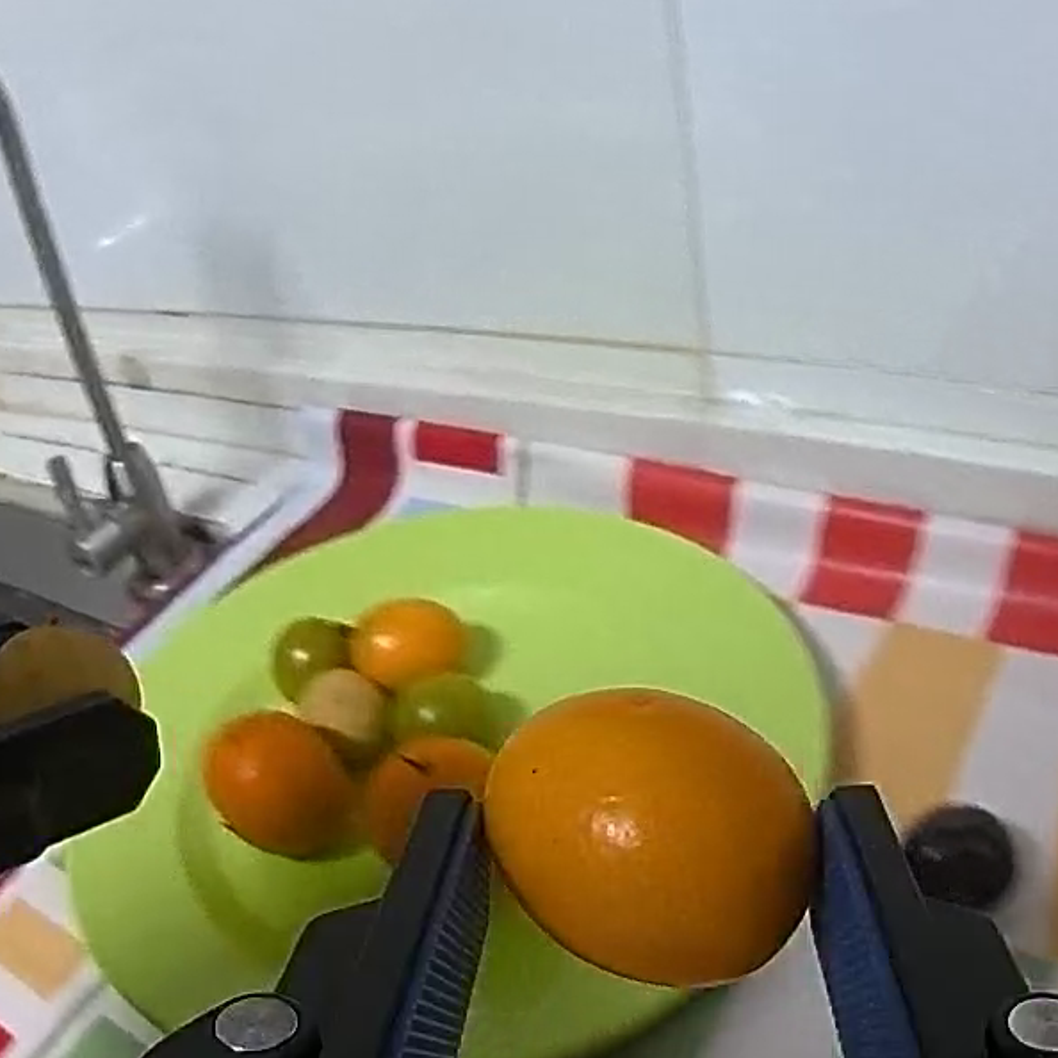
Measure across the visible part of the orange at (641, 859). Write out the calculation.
Physical size ≈ 3.0 cm
Edges: (606, 967), (695, 700)
Apparent size = √((695 - 606)² + (967 - 700)²) = 281 px
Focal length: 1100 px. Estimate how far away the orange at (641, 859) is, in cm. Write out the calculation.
Distance = focal length × physical size / apparent size = 1100 × 3.0 / 281 = 11.7 cm
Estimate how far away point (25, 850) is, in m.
0.121
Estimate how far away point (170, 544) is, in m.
0.427
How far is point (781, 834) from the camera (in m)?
0.110
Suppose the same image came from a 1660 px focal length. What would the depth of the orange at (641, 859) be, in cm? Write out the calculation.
Distance = focal length × physical size / apparent size = 1660 × 3.0 / 281 = 17.7 cm
